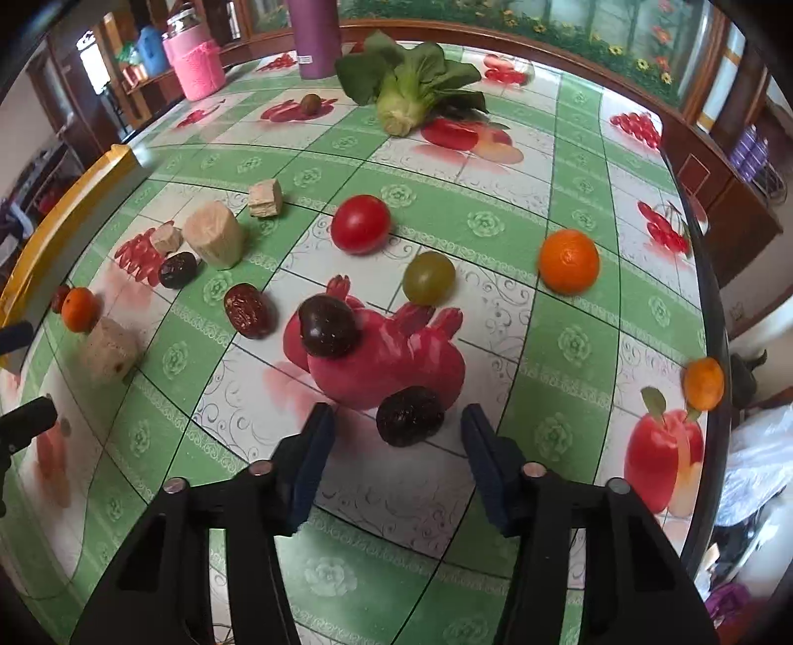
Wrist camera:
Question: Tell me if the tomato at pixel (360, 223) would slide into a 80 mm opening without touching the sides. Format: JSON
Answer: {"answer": true}

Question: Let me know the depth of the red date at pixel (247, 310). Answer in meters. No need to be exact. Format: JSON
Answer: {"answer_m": 0.13}

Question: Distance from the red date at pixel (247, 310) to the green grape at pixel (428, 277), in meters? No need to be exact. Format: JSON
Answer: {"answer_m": 0.08}

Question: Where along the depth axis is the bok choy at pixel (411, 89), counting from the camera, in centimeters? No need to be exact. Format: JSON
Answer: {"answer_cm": 19}

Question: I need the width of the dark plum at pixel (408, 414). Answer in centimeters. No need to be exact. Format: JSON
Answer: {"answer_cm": 3}

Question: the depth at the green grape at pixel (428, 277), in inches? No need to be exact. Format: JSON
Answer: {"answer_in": 5}

